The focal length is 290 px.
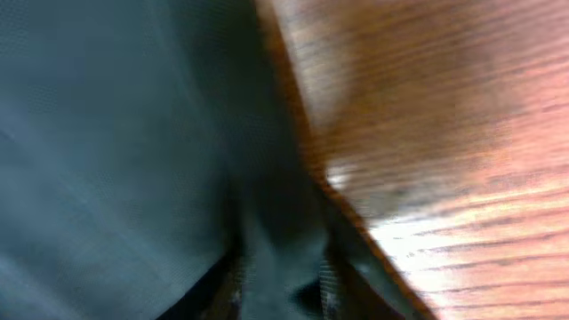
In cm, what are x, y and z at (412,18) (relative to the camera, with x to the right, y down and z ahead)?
(3.1, -3.3, 6.8)

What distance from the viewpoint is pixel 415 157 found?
84 mm

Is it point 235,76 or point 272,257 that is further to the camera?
point 272,257

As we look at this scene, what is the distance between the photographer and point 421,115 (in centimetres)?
7.8

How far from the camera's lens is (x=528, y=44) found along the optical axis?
0.216 feet

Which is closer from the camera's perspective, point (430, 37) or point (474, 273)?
point (430, 37)

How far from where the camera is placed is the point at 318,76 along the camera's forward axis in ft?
0.256

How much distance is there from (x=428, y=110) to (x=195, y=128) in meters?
0.064

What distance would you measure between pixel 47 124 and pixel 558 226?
15.7cm

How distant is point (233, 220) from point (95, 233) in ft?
0.183

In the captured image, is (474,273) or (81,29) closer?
(81,29)

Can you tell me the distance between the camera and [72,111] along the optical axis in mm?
84

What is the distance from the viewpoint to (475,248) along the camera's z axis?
9.5 centimetres

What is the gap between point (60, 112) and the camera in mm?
84

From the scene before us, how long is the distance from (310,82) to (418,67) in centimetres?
2.7

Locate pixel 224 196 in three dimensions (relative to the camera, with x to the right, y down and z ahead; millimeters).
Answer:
(-18, 12, 92)

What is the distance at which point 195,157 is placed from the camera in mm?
86
